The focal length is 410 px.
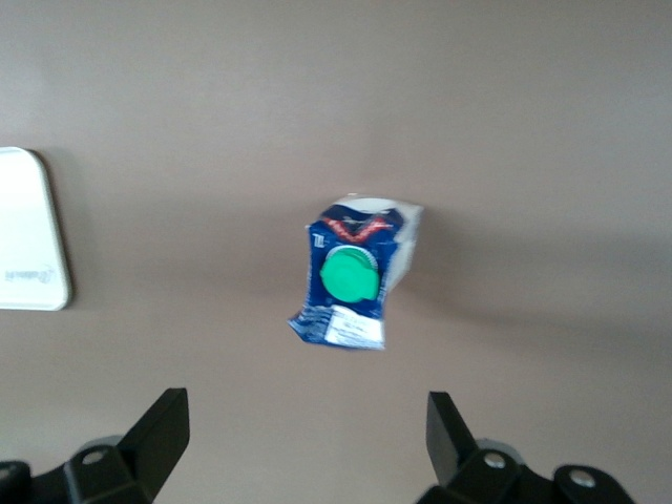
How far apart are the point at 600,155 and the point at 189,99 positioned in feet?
1.374

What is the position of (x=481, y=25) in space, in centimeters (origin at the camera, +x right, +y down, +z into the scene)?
(12.8, -20.5, 36.2)

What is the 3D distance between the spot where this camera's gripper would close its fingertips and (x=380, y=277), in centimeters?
9.8

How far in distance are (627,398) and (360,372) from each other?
271 mm

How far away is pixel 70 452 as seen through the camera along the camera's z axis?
63.4 centimetres

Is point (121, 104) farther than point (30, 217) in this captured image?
No

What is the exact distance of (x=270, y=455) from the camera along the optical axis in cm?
53.2

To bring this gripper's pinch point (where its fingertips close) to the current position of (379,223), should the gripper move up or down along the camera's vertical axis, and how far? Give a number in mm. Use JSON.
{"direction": "up", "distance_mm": 80}

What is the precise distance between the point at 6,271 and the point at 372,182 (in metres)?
0.544

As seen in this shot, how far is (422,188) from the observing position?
1.335 feet

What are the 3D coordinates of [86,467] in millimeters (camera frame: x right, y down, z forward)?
(-61, 52, 98)

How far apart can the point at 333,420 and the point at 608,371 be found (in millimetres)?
303

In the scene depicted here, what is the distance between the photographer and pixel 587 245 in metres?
0.379

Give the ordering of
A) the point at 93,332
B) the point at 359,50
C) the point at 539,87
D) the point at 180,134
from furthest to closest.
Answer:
the point at 93,332 > the point at 180,134 > the point at 359,50 > the point at 539,87

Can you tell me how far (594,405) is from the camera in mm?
410

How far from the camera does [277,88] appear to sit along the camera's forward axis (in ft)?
1.386

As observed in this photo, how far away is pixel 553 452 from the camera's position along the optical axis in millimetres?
431

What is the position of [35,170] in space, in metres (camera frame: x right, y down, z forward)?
(-0.395, -0.108, 0.523)

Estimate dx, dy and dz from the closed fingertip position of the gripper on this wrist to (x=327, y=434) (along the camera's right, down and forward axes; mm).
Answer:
(-4, 164, 338)

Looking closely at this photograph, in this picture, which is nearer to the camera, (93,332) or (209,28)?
(209,28)

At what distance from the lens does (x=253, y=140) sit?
0.441 meters

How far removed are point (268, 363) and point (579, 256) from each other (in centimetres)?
36.2

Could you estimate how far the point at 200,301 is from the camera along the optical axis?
1.661 feet

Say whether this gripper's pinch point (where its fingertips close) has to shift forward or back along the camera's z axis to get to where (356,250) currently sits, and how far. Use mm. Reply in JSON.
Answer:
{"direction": "forward", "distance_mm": 78}

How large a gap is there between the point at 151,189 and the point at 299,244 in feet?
0.649

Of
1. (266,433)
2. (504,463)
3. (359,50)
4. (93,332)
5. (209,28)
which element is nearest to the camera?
(504,463)

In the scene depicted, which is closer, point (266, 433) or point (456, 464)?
point (456, 464)
